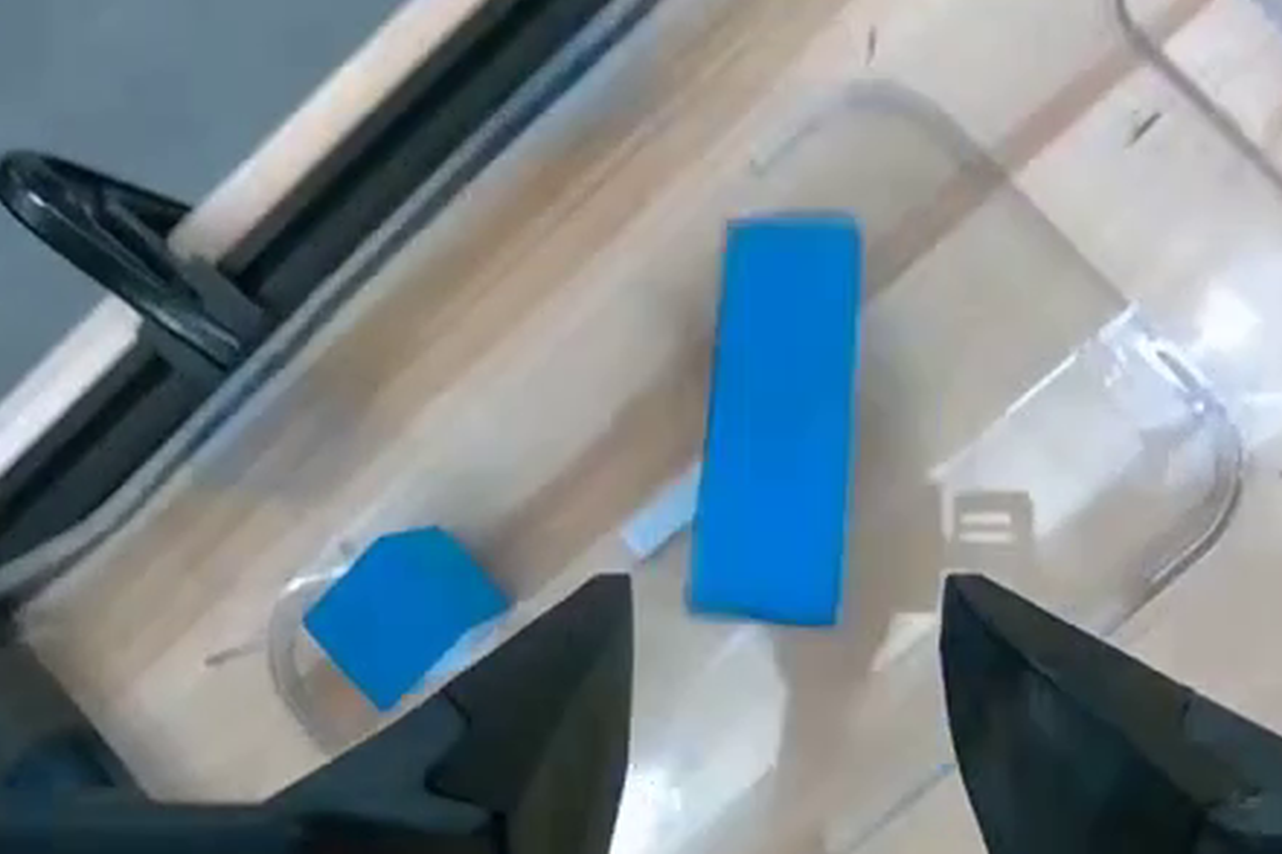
need width of the blue cube
Measure in centimetres. -> 4.0 cm
I'd like the distance from the camera to the blue bar. Measure in centimetres. -> 20.9 cm
At what distance from the camera does the blue cube appear? Measure in centimetres. -> 21.7 cm
